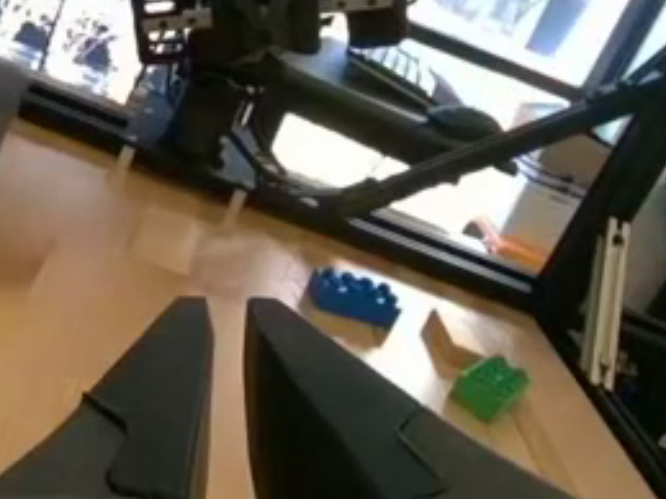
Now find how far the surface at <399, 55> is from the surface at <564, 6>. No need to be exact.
253 cm
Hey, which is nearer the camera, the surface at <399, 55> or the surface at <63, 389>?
the surface at <63, 389>
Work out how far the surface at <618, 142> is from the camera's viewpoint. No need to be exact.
81 cm
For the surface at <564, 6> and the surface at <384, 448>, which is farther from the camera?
the surface at <564, 6>
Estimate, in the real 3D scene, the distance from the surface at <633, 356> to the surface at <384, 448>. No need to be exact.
87 cm
